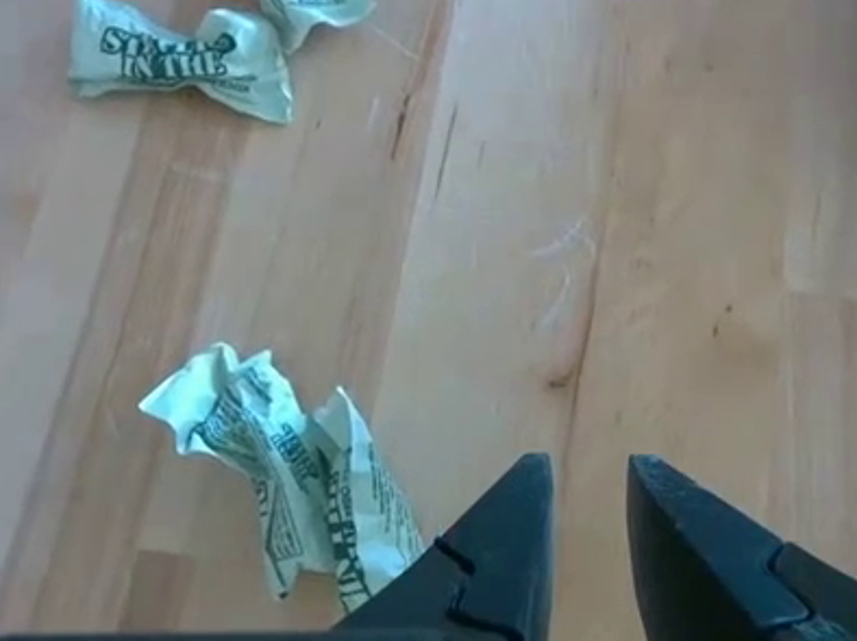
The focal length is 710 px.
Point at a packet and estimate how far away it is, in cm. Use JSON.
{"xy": [133, 57], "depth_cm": 16.5}
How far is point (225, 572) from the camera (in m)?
0.15
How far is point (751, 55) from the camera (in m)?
0.18
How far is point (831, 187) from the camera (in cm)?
17.6
